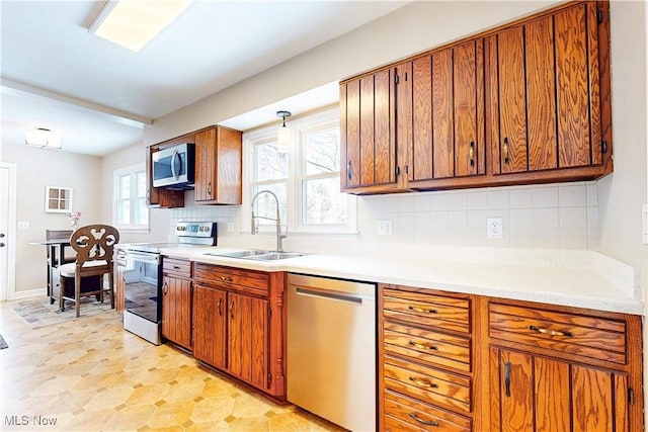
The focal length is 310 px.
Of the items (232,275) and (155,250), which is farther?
(155,250)

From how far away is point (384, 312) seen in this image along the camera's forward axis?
1.53 m

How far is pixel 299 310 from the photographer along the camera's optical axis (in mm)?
1863

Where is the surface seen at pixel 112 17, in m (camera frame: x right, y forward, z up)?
(-1.31, 1.92, 1.24)

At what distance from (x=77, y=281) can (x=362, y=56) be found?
14.3ft

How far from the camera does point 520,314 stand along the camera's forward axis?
119 cm

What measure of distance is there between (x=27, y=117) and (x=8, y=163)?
178 centimetres

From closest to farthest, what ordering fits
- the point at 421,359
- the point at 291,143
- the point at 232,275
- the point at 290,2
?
the point at 421,359 → the point at 290,2 → the point at 232,275 → the point at 291,143

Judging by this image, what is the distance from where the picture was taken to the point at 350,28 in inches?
80.8

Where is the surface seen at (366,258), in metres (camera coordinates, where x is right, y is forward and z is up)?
(0.30, 2.22, -0.31)

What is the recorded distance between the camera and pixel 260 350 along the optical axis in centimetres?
198

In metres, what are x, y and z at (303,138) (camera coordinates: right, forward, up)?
(-0.19, 2.80, 0.71)

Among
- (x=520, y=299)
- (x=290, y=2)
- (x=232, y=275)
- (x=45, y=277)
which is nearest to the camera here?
(x=520, y=299)

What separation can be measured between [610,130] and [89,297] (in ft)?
20.0

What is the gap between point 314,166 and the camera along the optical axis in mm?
2750

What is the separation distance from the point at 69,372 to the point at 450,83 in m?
3.37

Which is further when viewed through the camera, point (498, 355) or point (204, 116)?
point (204, 116)

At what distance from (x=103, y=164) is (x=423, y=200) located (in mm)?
6411

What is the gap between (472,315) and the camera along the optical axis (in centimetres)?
129

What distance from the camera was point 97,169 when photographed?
602cm

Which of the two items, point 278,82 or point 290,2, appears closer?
point 290,2

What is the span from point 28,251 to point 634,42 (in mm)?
7232

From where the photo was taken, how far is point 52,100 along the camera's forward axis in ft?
10.0
